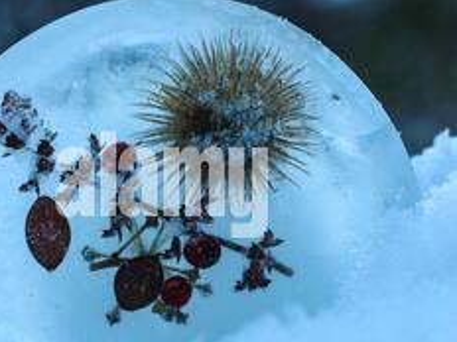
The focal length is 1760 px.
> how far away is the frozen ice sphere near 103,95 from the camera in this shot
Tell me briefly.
About 33.3 cm from the camera.
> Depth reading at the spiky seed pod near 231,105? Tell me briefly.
About 33.1 cm from the camera.
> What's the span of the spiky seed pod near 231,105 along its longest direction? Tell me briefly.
Around 3.1 cm long.
